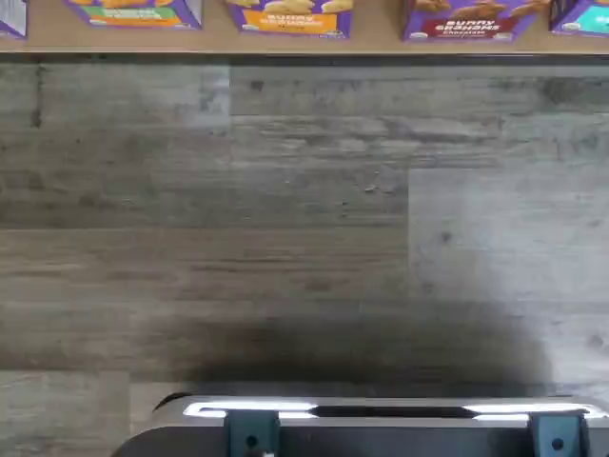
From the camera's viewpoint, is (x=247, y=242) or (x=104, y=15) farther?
(x=247, y=242)

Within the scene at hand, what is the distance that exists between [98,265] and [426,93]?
0.51 meters

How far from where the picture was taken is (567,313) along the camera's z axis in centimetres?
78.7

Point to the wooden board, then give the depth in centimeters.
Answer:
(381, 43), 72.3 centimeters

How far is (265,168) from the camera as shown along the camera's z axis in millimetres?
793

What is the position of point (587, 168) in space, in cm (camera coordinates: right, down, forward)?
(37.3, -9.6, 78.4)

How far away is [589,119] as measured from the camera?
0.78 m

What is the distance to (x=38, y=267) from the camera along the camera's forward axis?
802 mm

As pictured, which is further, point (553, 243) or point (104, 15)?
point (553, 243)

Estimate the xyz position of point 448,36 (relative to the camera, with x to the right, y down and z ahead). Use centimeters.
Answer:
(16.3, -24.2, 69.2)

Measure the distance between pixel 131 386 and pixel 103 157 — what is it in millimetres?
319

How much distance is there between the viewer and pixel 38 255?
31.57 inches

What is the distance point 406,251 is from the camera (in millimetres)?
790

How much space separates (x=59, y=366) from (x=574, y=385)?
70.8 centimetres

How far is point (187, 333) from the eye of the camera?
79.7 centimetres

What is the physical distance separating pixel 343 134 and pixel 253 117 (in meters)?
0.13

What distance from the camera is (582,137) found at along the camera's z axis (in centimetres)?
78.3
